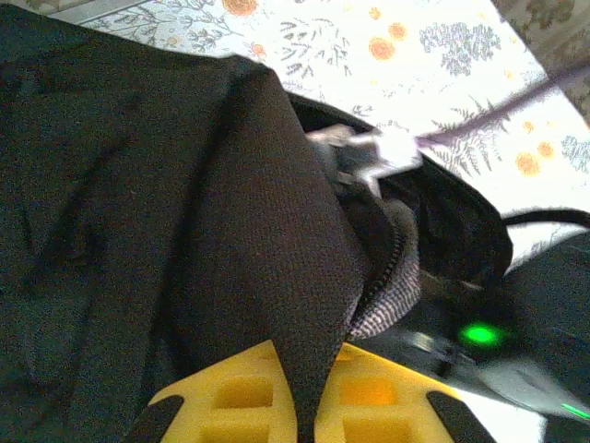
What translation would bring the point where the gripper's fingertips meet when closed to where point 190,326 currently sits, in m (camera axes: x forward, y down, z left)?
(0.065, 0.012, 0.050)

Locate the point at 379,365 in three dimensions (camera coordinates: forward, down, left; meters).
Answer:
(0.073, 0.029, -0.017)

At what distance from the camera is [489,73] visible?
48.1 cm

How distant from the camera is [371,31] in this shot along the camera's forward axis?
0.455 metres

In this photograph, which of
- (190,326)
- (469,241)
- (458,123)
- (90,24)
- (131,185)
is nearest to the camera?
(190,326)

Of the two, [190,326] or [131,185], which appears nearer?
[190,326]

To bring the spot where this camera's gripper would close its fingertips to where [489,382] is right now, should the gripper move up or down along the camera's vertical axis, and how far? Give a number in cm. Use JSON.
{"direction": "down", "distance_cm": 2.5}

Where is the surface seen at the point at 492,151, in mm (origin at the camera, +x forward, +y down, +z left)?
(449, -88, -245)

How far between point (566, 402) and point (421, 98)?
40.8 centimetres

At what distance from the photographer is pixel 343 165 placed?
0.181m

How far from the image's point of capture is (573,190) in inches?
18.20

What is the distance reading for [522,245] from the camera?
42.4cm

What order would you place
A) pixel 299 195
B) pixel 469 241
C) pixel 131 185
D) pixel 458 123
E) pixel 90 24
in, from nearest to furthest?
pixel 299 195 → pixel 131 185 → pixel 469 241 → pixel 90 24 → pixel 458 123

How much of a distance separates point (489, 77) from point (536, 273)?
0.460m

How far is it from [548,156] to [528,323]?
1.504 ft

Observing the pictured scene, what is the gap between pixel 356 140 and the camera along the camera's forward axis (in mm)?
176

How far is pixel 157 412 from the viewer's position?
6.0cm

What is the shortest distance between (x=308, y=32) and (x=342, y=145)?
1.047ft

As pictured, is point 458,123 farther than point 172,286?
Yes

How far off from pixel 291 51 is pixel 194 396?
42.6 centimetres

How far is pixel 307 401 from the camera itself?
2.55 inches

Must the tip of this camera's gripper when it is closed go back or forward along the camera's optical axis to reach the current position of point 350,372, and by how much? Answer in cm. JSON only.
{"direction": "back", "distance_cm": 2.2}

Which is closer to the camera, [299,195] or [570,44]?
[299,195]

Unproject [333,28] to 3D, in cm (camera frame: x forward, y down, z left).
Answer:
(44.3, -24.1, -4.4)

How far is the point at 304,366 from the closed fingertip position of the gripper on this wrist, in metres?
0.026

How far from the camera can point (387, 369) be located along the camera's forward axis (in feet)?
0.237

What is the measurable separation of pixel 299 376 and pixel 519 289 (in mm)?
83
